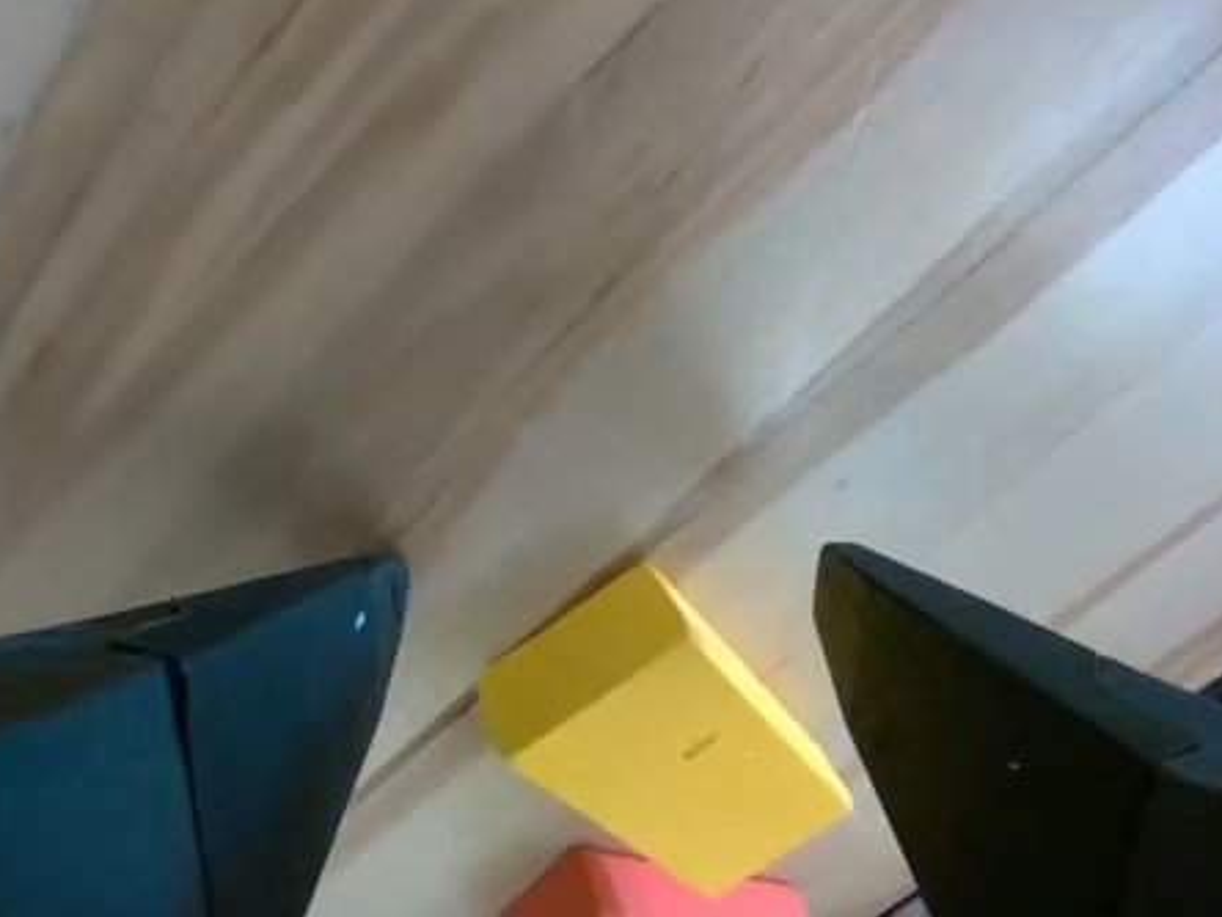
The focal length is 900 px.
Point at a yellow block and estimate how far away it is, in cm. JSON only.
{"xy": [670, 736], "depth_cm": 11.2}
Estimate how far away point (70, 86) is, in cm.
7.0
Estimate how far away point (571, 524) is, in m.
0.107
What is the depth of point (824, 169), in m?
0.088
